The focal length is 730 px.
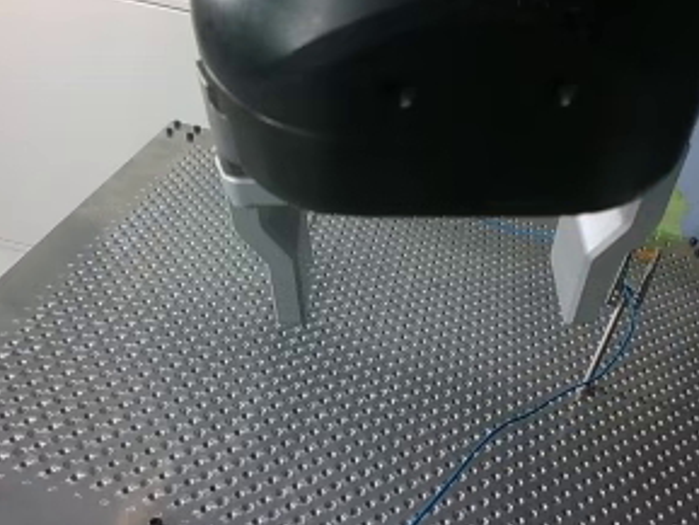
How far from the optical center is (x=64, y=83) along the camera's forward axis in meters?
1.641

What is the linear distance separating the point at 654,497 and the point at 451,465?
18.0 centimetres

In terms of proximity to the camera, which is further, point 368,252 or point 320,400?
point 368,252

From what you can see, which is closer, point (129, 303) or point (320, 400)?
point (320, 400)

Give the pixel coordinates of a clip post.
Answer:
[605, 339]

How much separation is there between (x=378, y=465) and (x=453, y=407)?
0.109 m

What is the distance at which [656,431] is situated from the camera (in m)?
0.694

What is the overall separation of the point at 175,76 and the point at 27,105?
37.1 centimetres

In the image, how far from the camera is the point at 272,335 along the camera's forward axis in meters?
0.729

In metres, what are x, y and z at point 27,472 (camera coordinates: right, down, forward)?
(-0.238, 0.156, 0.553)

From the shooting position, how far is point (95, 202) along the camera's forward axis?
88.3 cm

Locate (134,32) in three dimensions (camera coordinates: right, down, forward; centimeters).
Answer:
(-44.1, -47.1, 154.6)

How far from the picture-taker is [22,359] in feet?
2.135

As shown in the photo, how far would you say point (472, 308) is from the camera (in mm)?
821

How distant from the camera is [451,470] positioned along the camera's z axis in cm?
61.6

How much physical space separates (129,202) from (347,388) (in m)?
0.388

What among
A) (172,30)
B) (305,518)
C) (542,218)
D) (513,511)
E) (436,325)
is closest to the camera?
(305,518)

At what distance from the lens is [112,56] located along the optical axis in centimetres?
158.4
